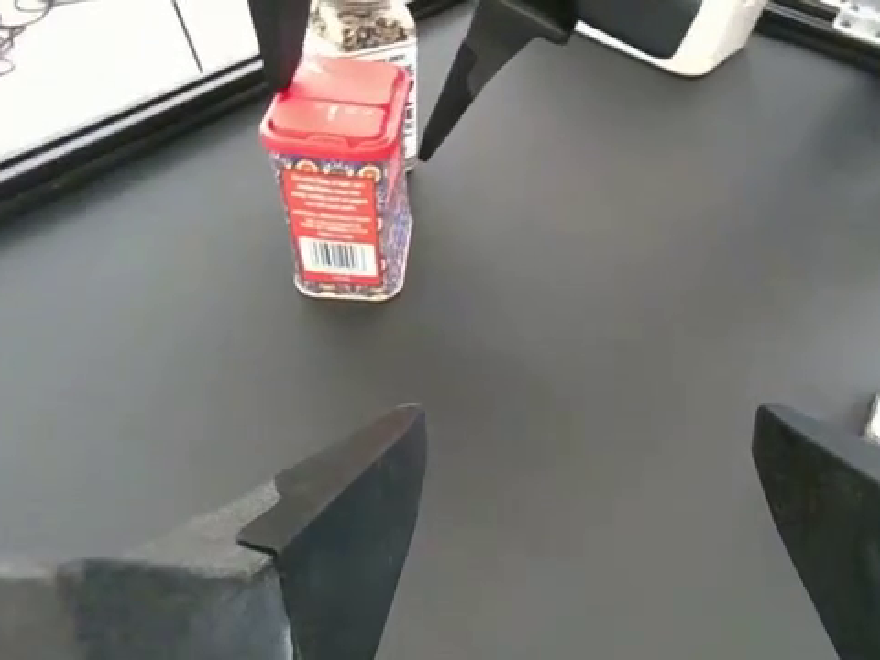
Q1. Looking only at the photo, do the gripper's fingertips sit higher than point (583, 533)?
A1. yes

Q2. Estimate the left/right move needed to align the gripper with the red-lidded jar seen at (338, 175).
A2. left 81 millimetres

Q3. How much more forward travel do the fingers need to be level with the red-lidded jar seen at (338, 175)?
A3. ~127 millimetres

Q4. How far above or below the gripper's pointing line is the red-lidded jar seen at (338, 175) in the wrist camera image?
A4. up 37 millimetres

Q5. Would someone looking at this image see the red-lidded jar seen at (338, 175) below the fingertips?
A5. no

